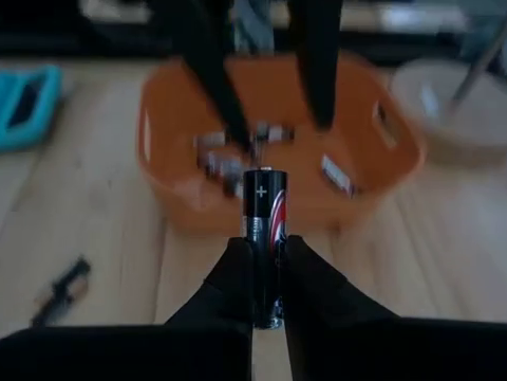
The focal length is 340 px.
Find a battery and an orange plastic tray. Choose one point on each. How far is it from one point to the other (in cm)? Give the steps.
Battery: at (263, 220), depth ≈ 10.5 cm
Orange plastic tray: at (372, 144), depth ≈ 30.2 cm
Difference across the image ≈ 12.9 cm
Depth difference = 30.2 - 10.5 = 19.7 cm
Straight-line distance = √(difference across the image² + depth difference²) = √(12.9² + 19.7²) = 23.5 cm
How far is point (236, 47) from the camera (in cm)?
42.7
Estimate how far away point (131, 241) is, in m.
0.279
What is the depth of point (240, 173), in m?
0.311
